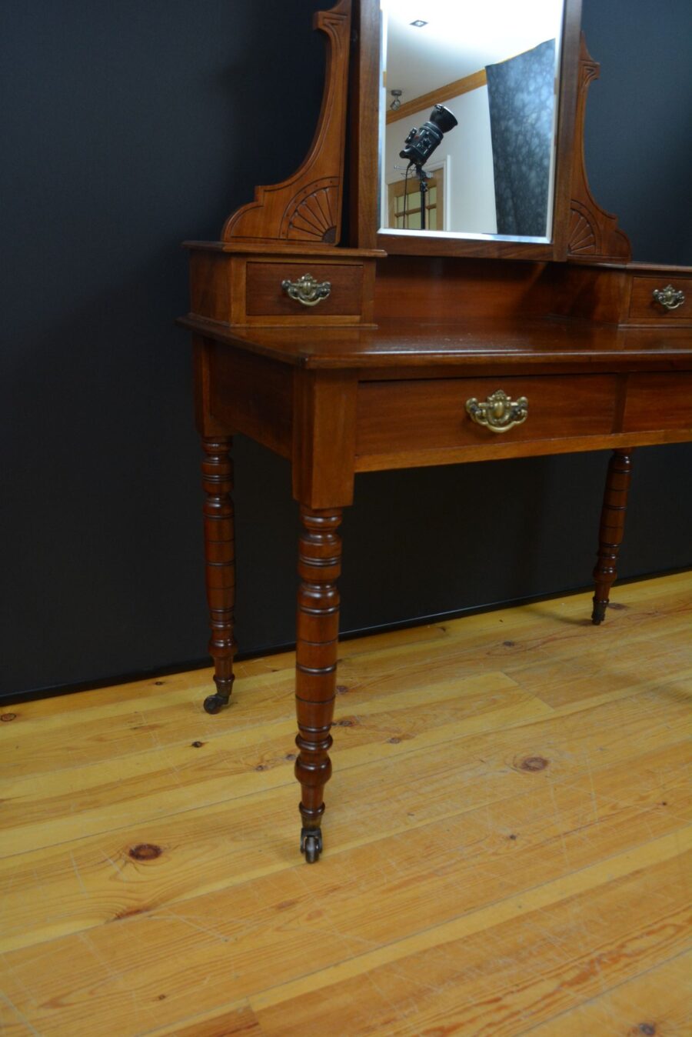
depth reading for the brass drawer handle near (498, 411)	209 cm
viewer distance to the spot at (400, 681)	278 cm
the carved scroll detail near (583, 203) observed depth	268 cm
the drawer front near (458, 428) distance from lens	208 cm
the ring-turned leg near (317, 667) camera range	208 cm
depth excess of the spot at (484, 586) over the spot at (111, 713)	56 cm
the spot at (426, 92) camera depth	245 cm
